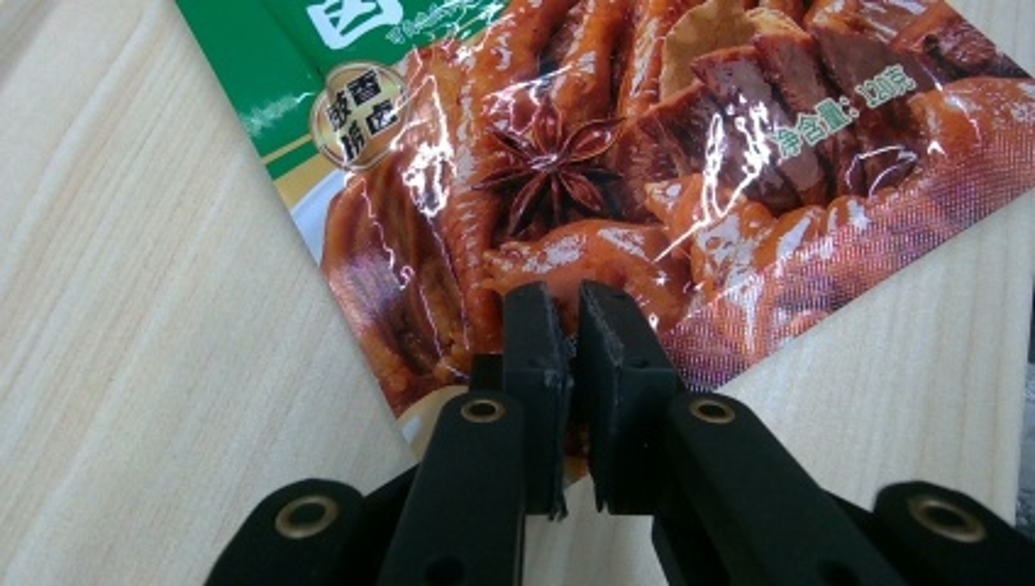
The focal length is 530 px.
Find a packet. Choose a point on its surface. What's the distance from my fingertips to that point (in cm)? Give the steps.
Where the fingertips would meet: at (562, 328), depth ≈ 11.4 cm
Packet: at (716, 152), depth ≈ 11.6 cm
Ahead = object depth - fingertip depth = 11.6 - 11.4 = 0.2 cm
Right of the fingertips ≈ 3.4 cm
Down from the fingertips ≈ -3.8 cm
Total distance = √(ahead² + right² + down²) = √(0.2² + 3.4² + (-3.8)²) = 5.1 cm
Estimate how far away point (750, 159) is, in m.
0.115
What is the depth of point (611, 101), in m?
0.118
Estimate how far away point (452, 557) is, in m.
0.048
